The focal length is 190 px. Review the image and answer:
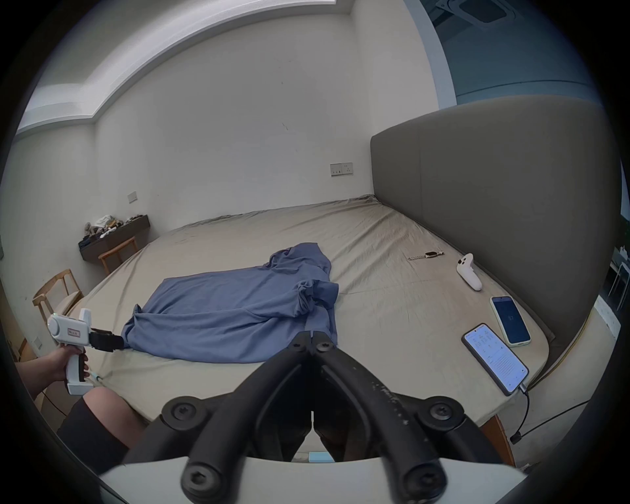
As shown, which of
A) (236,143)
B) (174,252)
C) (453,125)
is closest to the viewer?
(453,125)

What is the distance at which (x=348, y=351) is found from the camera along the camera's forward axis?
302 mm

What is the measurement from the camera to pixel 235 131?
3.907ft

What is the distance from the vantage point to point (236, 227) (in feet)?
3.781

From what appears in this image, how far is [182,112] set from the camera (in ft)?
3.416

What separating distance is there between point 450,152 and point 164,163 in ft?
6.807

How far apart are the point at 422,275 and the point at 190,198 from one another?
1.799 metres

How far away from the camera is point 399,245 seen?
63.8 centimetres

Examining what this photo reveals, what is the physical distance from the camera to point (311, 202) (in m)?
1.474

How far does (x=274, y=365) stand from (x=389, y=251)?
0.606 meters

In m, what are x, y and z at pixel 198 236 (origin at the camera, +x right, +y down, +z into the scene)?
(-0.799, -0.108, 1.107)

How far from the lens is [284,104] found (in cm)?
112.0

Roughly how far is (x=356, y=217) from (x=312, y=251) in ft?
1.516

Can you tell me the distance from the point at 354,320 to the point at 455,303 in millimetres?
248

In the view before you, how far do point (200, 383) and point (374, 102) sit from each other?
180.3 centimetres

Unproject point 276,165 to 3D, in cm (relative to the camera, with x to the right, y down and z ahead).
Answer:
(-30.0, -67.7, 133.6)

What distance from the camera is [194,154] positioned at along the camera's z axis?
1.236m

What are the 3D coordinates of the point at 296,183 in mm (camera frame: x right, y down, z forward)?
(-151, -543, 1406)

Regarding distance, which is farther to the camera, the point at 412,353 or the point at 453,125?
the point at 453,125

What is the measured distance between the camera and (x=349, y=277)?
1.669 ft

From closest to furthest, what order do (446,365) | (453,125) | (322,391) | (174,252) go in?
(322,391) < (446,365) < (453,125) < (174,252)

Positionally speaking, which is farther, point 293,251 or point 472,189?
point 293,251

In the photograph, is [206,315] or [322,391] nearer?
[322,391]
